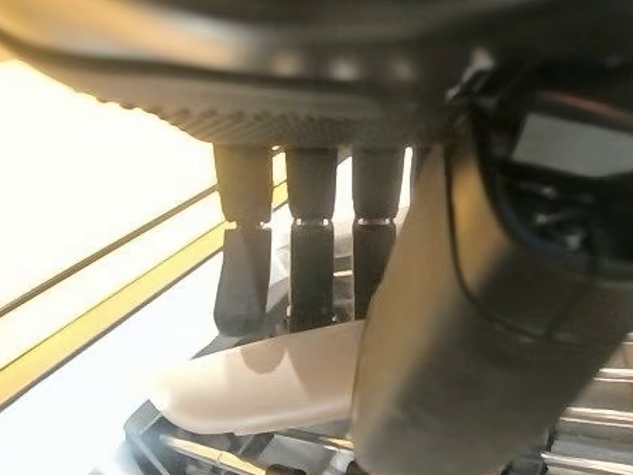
How far is the point at 478,470 from where the picture was taken?
1. 37 mm
2. 173 mm
3. 80 mm

3

Distance, the point at 205,79 to the point at 478,470?
1. 41 mm
2. 88 mm

2

How far is the point at 438,89 located from the point at 325,82 (mm)?

17 mm

Estimate the distance from the camera to the point at 314,102.
1. 70 mm
2. 112 mm

1

What's the z-distance of the point at 438,89 from the camera?
1. 18 mm
2. 34 mm
3. 64 mm
4. 9 mm

3

